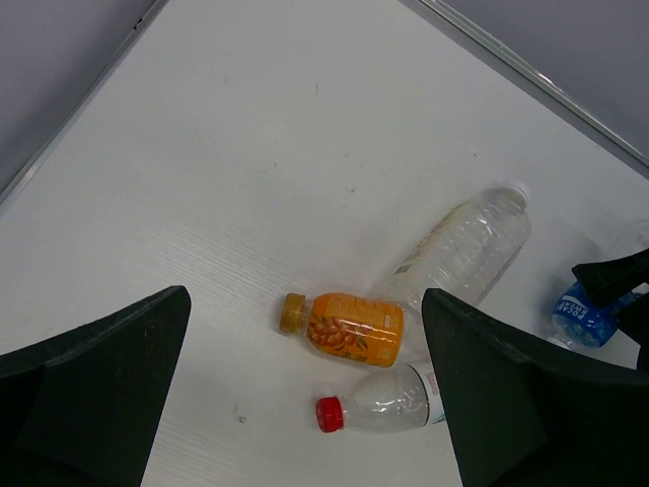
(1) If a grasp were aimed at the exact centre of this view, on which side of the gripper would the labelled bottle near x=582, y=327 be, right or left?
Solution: right
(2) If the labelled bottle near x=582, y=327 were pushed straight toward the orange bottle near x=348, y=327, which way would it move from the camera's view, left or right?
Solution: left
